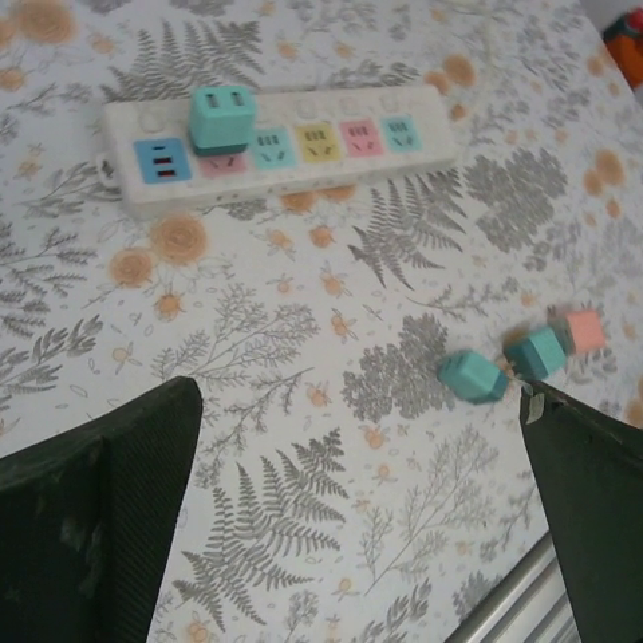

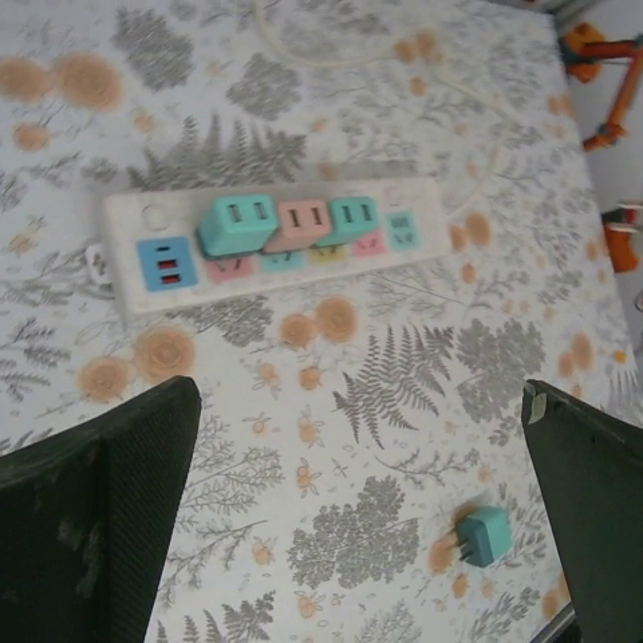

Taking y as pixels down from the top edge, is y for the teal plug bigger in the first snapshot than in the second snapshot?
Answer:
No.
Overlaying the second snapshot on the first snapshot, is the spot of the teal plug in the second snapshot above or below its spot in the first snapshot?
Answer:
Below.
